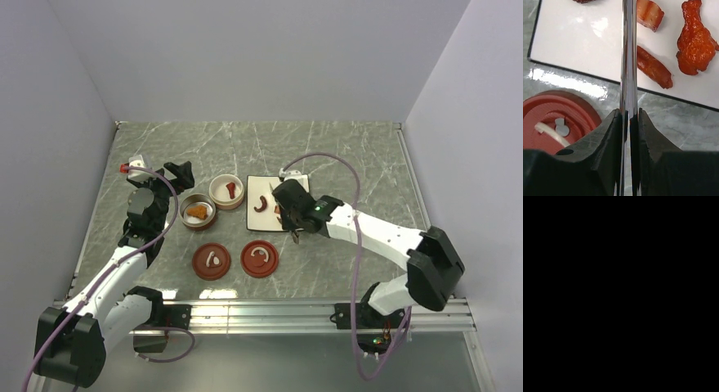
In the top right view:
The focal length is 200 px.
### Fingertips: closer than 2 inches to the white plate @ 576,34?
no

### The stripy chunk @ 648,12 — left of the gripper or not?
no

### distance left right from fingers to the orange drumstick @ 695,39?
right 2.4 inches

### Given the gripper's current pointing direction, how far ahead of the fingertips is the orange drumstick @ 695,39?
3.0 inches

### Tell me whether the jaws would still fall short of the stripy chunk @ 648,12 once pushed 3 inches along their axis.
yes

